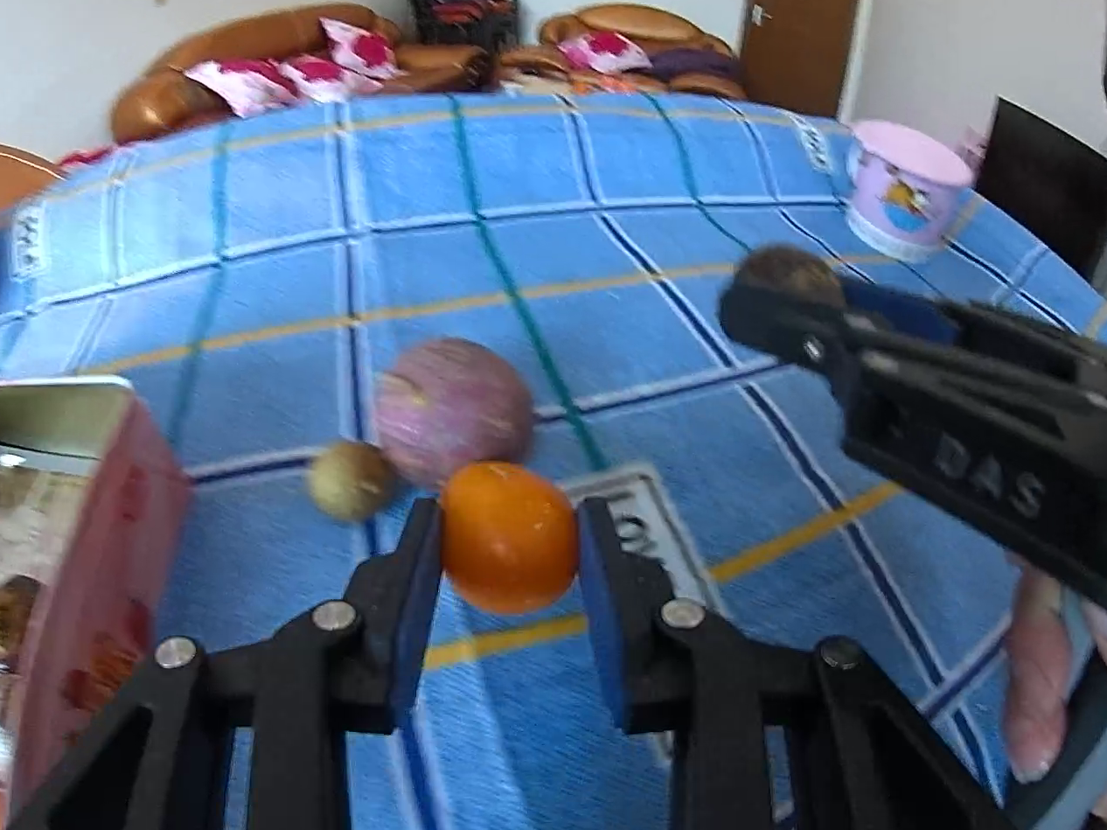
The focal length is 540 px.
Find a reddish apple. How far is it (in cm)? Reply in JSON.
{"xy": [455, 411], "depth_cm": 14.5}
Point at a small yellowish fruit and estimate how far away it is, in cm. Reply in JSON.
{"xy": [351, 480], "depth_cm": 14.9}
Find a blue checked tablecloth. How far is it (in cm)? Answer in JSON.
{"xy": [348, 269], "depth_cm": 27.2}
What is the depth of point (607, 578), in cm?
9.0
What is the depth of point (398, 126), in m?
0.31
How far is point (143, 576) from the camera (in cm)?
12.4
